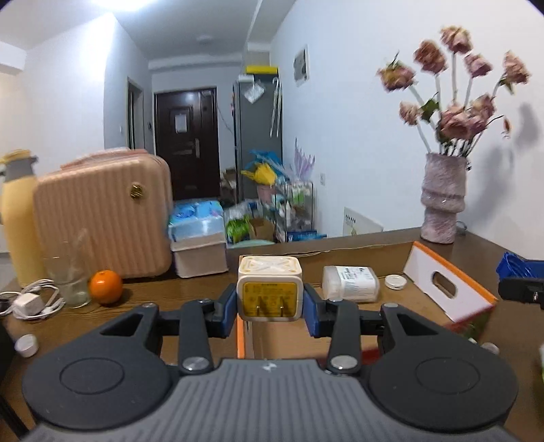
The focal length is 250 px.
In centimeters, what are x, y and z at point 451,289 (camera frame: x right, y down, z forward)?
(29.0, 10.1, 32.6)

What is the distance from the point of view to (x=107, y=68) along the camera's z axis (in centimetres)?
188.5

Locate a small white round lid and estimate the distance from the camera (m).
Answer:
[395,281], 0.408 m

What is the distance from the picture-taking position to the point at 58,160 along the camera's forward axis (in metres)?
1.948

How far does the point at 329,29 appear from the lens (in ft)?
4.476

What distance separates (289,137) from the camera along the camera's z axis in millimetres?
2662

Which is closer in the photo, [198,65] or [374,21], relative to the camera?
[374,21]

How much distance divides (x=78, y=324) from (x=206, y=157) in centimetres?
448.9

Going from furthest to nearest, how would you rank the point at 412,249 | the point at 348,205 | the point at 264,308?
the point at 348,205
the point at 412,249
the point at 264,308

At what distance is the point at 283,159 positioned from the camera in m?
2.963

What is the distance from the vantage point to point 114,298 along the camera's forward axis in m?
0.365

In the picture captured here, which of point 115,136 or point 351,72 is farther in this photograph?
point 115,136

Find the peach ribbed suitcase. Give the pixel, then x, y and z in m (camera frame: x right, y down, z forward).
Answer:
(102, 218), at (-0.305, -0.016, 0.387)

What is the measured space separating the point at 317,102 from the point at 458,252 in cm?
167.0

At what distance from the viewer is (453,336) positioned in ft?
0.199

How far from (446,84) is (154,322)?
1030 mm

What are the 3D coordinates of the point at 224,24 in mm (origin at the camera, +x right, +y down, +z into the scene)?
(-624, -2699, 2559)

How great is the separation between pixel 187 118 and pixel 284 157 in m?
2.399

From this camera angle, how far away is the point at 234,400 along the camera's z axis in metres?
0.046
